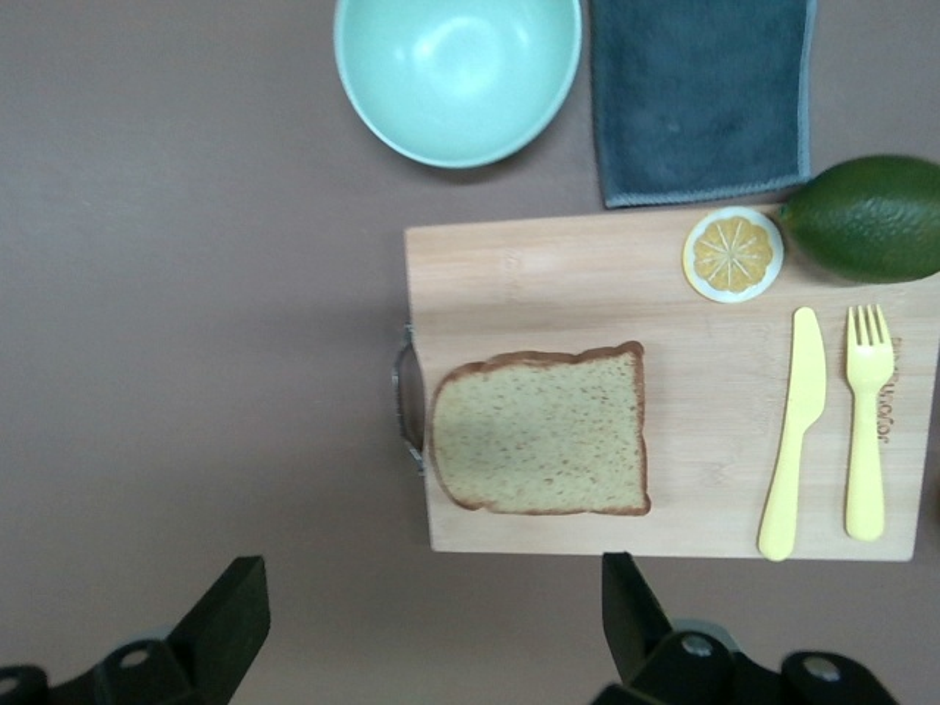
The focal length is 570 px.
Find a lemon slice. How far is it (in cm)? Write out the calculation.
Pixel: (732, 256)
Endpoints: (683, 254), (782, 254)
Span in the image = 782 - 683 = 99 px
Actual span ≈ 5.8 cm
Depth = focal length · actual span / span in the image = 570 · 5.8 / 99 = 33.4 cm
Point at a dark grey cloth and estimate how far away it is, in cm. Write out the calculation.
Pixel: (699, 96)
Endpoints: (592, 104), (807, 104)
Span in the image = 807 - 592 = 215 px
Actual span ≈ 12.4 cm
Depth = focal length · actual span / span in the image = 570 · 12.4 / 215 = 32.9 cm
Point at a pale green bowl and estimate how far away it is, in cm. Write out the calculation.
Pixel: (456, 81)
Endpoints: (342, 83), (570, 83)
Span in the image = 570 - 342 = 228 px
Actual span ≈ 12.6 cm
Depth = focal length · actual span / span in the image = 570 · 12.6 / 228 = 31.5 cm
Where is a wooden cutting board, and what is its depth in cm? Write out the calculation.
Pixel: (566, 285)
Endpoints: (667, 554), (674, 209)
Span in the image = √((674 - 667)² + (554 - 209)²) = 345 px
Actual span ≈ 23.6 cm
Depth = focal length · actual span / span in the image = 570 · 23.6 / 345 = 39.0 cm
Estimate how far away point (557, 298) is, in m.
0.371
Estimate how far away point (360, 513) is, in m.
0.436
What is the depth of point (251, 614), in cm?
13.9
